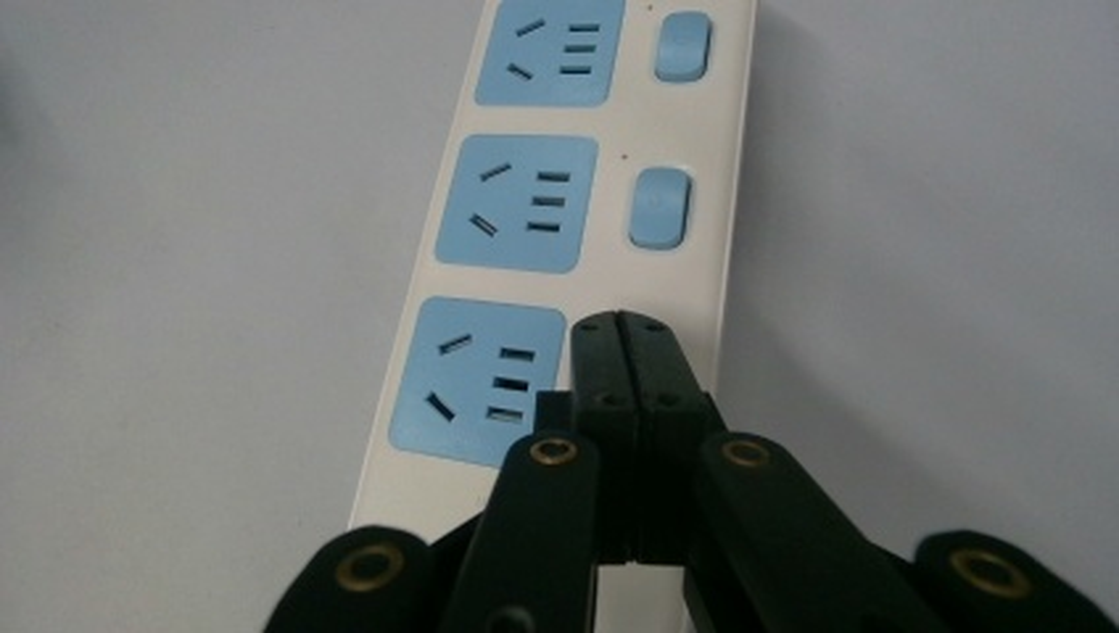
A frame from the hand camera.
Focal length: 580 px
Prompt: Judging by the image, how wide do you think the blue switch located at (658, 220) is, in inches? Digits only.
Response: 0.4

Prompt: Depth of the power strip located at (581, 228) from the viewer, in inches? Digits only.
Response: 5.0

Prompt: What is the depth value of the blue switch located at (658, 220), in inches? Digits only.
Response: 4.8

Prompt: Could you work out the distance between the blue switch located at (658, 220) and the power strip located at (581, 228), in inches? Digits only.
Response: 0.7

